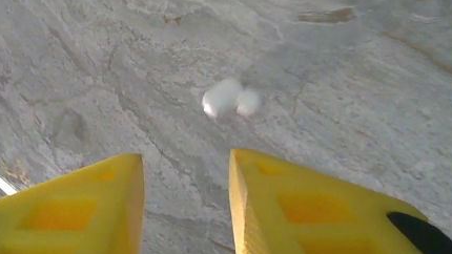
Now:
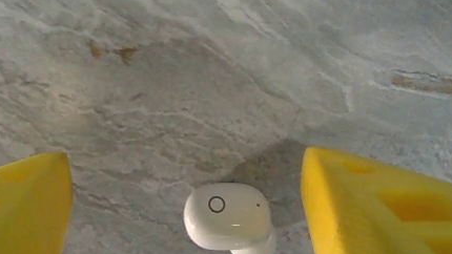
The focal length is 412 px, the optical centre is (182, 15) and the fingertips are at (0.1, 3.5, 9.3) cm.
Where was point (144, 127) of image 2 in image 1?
[188, 57]
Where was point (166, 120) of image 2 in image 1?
[197, 52]
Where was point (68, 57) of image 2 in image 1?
[156, 24]
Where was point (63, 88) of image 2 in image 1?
[156, 40]
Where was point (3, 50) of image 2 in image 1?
[134, 25]
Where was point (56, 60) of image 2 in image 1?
[152, 27]
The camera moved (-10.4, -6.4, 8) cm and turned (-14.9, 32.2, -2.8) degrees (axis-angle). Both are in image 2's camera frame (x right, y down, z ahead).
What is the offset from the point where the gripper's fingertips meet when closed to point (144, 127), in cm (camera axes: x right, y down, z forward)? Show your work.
Match in image 1: (188, 57)
Lens distortion: small
With the camera's turn undone = (188, 57) rotated by (14.9, -32.2, 2.8) degrees = (-71, -62)
Shift in x = -71 - 144 = -215 px
Pixels from centre = -71 - 182 = -253 px
Depth = (focal length * move right - pixels from centre * move ahead) / shift = (412 * (-10.4) - (-253) * 8) / (-215) = (-4284.8 - (-2024)) / (-215) = -2260.8 / (-215) = 10.5 cm
Right of the camera = (x - centre x) * depth / focal length = (144 - 182) * 10.5 / 412 = -1.0 cm
Down from the camera = (y - centre y) * depth / focal length = (127 - 15) * 10.5 / 412 = 2.9 cm
From the fingertips = (right, down, depth) - fingertips = (-1.0, 2.9, 10.5) - (0.1, 3.5, 9.3) = (-1.1, -0.6, 1.2) cm
Would the fingertips close on that exact spot? maybe
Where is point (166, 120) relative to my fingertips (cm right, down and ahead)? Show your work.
Match in image 1: (197, 52)
Lens distortion: small
With the camera's turn undone = (197, 52) rotated by (14.9, -32.2, 2.8) degrees = (-59, -67)
Shift in x = -59 - 166 = -225 px
Pixels from centre = -59 - 182 = -241 px
Depth = (focal length * move right - pixels from centre * move ahead) / shift = (412 * (-10.4) - (-241) * 8) / (-225) = (-4284.8 - (-1928)) / (-225) = -2356.8 / (-225) = 10.5 cm
Right of the camera = (x - centre x) * depth / focal length = (166 - 182) * 10.5 / 412 = -0.4 cm
Down from the camera = (y - centre y) * depth / focal length = (120 - 15) * 10.5 / 412 = 2.7 cm
From the fingertips = (right, down, depth) - fingertips = (-0.4, 2.7, 10.5) - (0.1, 3.5, 9.3) = (-0.5, -0.8, 1.2) cm
Would the fingertips close on that exact spot? maybe
